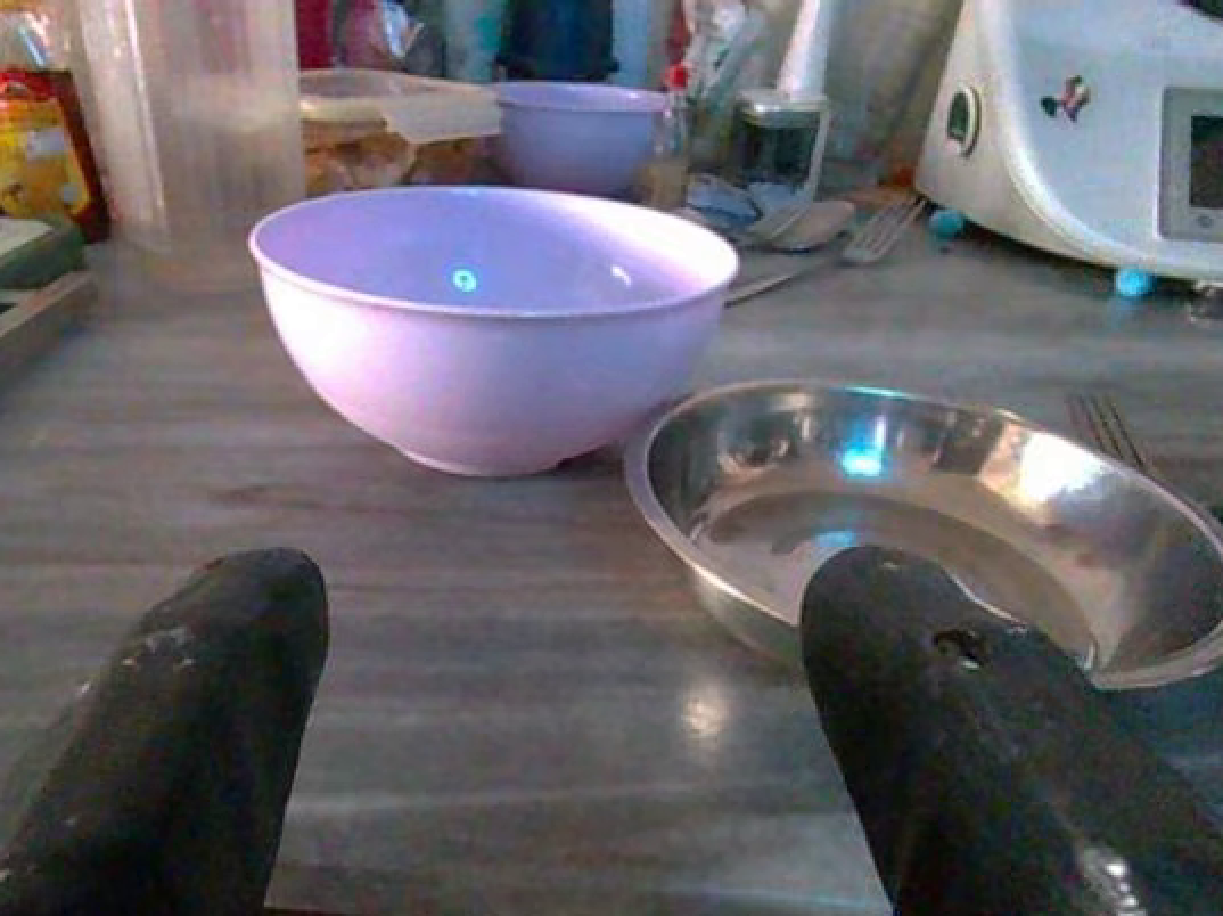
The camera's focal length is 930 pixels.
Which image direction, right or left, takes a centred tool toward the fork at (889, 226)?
Right.
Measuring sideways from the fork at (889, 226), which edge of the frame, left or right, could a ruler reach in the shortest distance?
Right.
